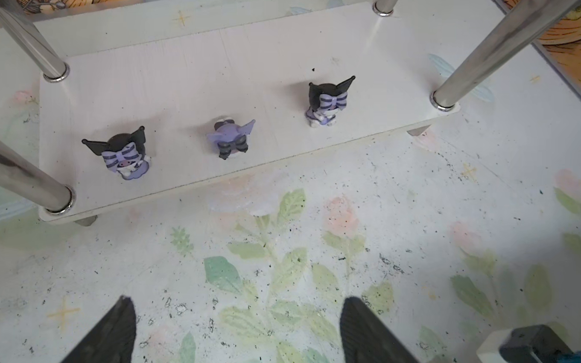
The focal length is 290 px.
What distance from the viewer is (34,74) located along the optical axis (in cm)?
36.1

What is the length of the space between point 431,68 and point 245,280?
355 mm

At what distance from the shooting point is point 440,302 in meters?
0.379

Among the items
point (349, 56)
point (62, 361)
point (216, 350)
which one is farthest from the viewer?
point (349, 56)

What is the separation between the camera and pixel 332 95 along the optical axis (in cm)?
30.5

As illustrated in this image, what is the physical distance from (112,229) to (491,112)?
1.863 ft

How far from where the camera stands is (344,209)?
1.287 feet

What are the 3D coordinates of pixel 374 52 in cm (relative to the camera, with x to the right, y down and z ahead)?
(11.1, -16.7, 40.5)

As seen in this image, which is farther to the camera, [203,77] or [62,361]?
[203,77]

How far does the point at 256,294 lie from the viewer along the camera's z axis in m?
0.336

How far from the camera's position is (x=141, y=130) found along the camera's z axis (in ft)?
0.775

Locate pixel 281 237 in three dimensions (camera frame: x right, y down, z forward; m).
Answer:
(-0.014, 0.063, 0.363)

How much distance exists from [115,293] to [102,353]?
0.287m

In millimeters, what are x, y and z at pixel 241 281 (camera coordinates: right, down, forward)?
(-59, 106, 337)

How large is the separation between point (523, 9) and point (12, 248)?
0.566 m

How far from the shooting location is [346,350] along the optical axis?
0.339 feet

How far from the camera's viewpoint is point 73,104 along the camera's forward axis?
29.3cm

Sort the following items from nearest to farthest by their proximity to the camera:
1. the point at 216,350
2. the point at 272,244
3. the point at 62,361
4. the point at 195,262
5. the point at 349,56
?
1. the point at 62,361
2. the point at 216,350
3. the point at 195,262
4. the point at 272,244
5. the point at 349,56

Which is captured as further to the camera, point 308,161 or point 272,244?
point 308,161

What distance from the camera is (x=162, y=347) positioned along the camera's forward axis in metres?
0.299

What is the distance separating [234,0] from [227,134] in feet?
1.083

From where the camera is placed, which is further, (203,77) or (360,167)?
(360,167)

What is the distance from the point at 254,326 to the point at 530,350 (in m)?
0.223
